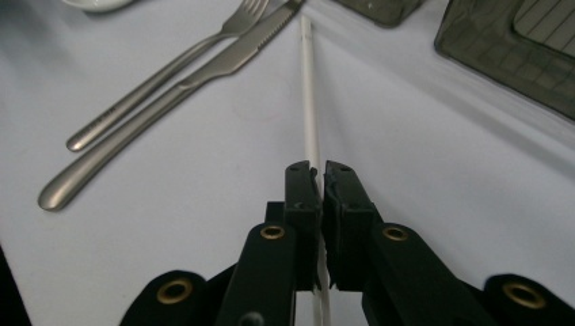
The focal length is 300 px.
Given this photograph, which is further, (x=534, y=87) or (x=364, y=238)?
(x=534, y=87)

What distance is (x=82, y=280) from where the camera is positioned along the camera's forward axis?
0.484ft

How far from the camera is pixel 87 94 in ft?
0.693

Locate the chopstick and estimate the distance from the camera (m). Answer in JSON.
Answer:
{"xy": [309, 102], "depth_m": 0.177}

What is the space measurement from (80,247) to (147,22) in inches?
7.12

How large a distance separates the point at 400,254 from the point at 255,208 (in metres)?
0.099

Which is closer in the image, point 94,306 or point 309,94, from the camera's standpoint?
point 94,306

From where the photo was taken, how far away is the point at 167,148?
17.9cm

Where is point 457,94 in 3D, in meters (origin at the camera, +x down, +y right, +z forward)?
(-0.040, 0.099, 0.171)

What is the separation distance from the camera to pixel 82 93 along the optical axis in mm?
213

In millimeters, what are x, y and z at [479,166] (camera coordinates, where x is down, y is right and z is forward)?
(2, 98, 150)

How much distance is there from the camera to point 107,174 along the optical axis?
17.6cm

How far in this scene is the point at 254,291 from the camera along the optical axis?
0.172 ft

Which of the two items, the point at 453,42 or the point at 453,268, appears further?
the point at 453,42

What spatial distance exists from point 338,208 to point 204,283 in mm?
37

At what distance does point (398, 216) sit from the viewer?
14.2cm

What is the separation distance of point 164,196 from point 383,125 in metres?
0.129

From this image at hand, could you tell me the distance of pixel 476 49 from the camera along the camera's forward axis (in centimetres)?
16.5
